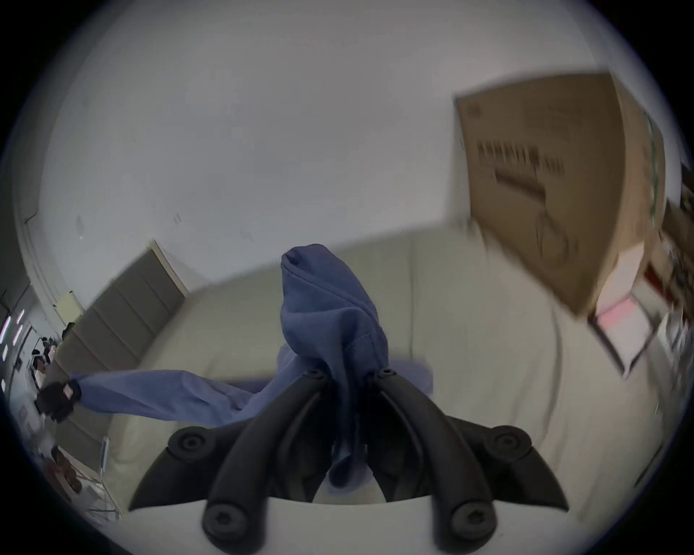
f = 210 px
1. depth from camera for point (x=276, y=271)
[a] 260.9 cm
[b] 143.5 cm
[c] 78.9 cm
c
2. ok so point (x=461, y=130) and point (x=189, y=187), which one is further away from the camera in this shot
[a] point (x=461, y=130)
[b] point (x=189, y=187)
b
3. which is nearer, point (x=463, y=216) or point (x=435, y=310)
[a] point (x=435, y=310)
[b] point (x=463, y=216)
a
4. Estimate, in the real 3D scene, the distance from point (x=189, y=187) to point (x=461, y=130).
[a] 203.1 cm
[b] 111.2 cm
b
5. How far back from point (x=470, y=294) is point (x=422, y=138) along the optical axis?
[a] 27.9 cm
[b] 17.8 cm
b
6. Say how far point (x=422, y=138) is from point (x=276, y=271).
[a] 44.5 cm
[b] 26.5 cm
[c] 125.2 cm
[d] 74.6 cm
d
